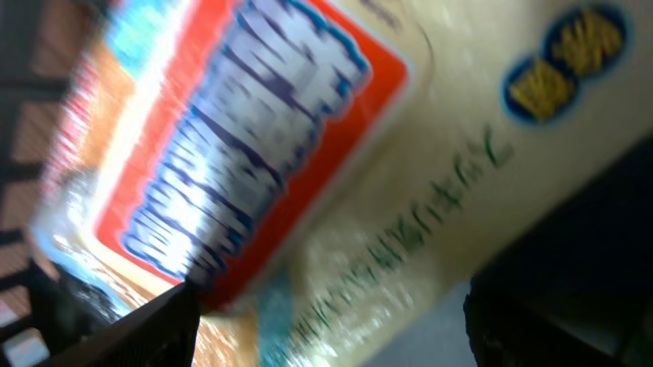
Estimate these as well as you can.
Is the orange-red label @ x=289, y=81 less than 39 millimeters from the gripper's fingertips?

no

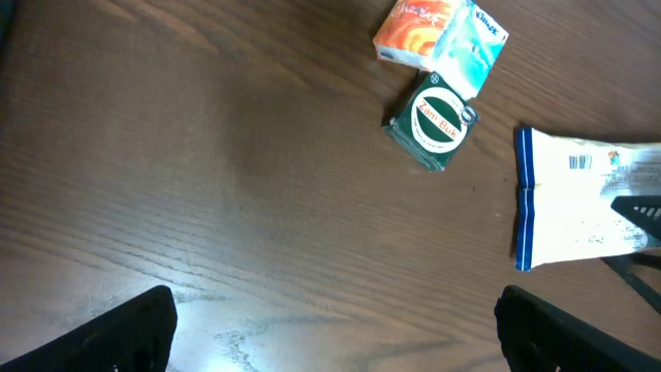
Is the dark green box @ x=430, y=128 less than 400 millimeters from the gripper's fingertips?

yes

